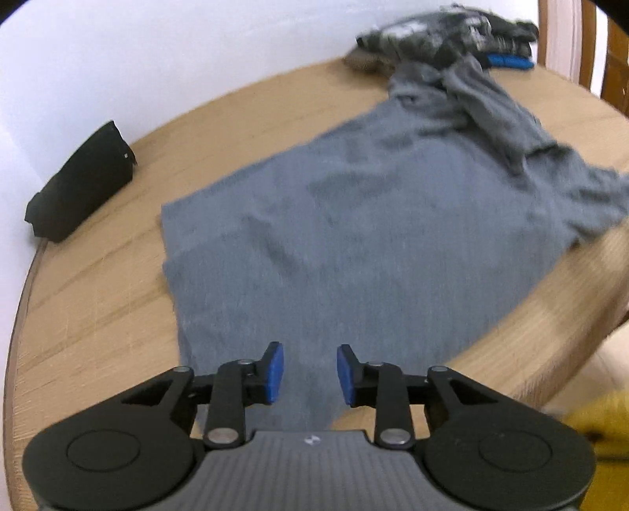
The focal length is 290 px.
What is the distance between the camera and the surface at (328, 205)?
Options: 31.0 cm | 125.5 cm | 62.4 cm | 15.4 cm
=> 31.0 cm
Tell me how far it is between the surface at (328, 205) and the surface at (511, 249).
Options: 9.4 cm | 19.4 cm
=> 19.4 cm
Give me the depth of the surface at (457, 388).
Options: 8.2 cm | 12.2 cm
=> 8.2 cm
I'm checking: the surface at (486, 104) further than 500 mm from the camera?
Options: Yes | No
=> No
